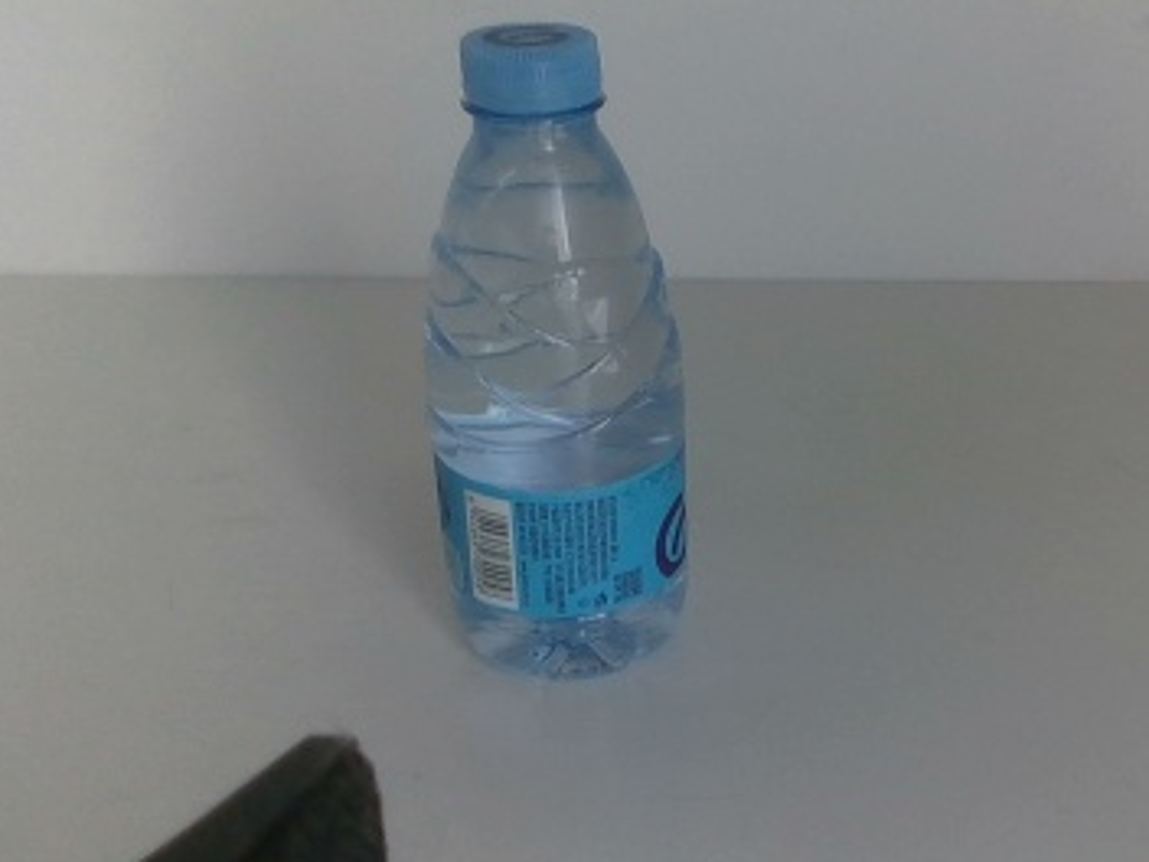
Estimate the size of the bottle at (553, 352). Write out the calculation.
True size ≈ 16.6 cm
Opposite edges: (538, 24), (569, 676)
Size in pixels = √((569 − 538)² + (676 − 24)²) = 653 px
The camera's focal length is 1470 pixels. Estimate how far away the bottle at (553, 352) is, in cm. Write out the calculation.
Depth = focal length × true size ÷ size in pixels = 1470 × 16.6 ÷ 653 = 37.4 cm
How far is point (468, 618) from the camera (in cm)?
39.5
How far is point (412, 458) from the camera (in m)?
0.518
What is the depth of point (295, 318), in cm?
61.5
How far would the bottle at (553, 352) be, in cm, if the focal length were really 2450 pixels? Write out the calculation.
Depth = focal length × true size ÷ size in pixels = 2450 × 16.6 ÷ 653 = 62.3 cm
